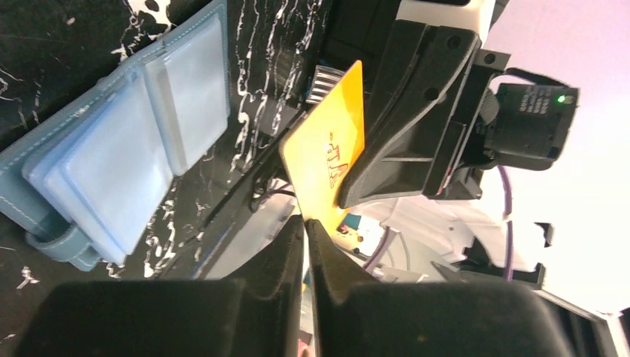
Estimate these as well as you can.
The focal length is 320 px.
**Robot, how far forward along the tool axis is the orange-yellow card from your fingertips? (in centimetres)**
Roughly 1.3 centimetres ahead of the tips.

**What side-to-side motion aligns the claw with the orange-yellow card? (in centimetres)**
Best guess: 0.8 centimetres right.

